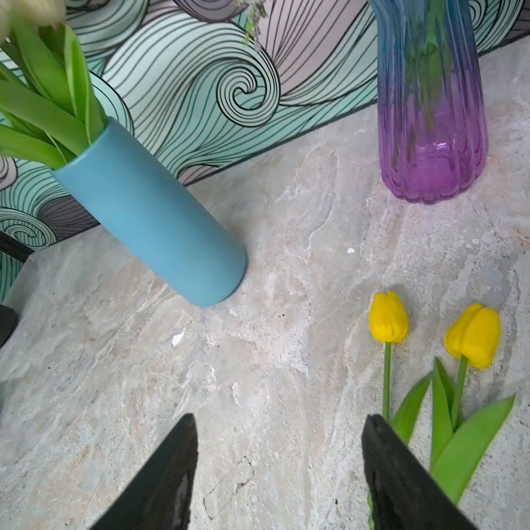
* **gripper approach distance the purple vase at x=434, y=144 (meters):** 0.244
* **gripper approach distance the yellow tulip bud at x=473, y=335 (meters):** 0.123
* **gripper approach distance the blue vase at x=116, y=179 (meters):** 0.204
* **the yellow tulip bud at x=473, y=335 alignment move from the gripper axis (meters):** 0.153 right, 0.065 down
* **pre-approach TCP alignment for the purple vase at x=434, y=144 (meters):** 0.151 right, 0.054 up
